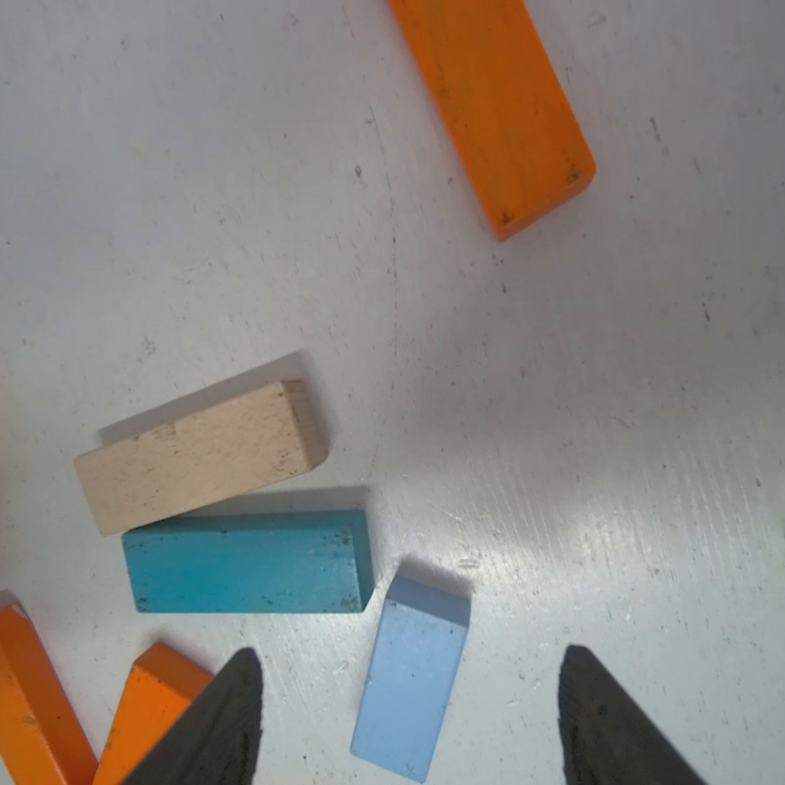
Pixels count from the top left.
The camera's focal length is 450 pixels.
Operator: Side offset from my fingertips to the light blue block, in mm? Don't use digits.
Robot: Six millimetres to the right
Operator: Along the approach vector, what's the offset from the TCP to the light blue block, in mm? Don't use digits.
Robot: Thirty-one millimetres
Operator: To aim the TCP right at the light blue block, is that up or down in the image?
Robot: Down
